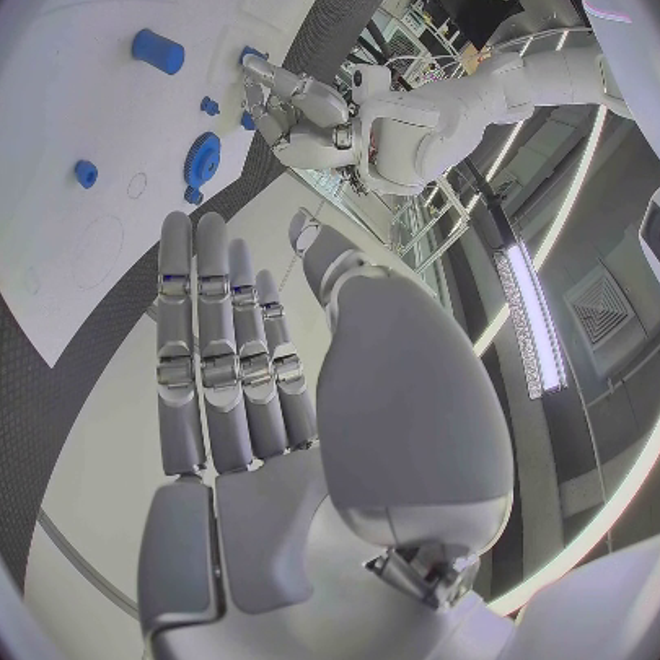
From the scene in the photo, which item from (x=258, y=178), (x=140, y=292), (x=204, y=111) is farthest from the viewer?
(x=258, y=178)

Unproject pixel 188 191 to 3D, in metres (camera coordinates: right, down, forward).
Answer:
(-0.191, -0.147, 0.234)

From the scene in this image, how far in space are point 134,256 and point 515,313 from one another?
2.729 feet

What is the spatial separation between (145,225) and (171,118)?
0.350ft

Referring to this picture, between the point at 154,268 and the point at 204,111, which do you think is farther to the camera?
the point at 154,268

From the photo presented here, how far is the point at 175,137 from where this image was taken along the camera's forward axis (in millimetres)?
158

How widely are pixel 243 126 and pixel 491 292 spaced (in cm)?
292.3

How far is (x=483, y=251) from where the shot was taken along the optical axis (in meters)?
2.410

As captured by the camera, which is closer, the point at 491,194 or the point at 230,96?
the point at 230,96

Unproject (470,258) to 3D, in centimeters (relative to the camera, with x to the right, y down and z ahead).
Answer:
(198.2, -79.0, 266.8)

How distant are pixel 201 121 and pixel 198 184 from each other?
0.070m

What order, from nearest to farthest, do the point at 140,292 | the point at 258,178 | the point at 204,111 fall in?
1. the point at 204,111
2. the point at 140,292
3. the point at 258,178

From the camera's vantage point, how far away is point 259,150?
0.401 m

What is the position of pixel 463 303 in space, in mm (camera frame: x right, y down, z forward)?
(1709, -252, 2503)

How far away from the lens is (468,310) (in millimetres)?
2448

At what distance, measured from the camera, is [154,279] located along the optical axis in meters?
0.275

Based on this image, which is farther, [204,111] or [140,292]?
[140,292]

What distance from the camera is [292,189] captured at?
1267 millimetres

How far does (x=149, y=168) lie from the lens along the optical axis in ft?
0.488

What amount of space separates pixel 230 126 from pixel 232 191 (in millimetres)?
167

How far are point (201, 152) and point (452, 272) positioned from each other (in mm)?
3136

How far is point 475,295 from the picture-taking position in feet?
8.113

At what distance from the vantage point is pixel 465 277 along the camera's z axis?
2.599m
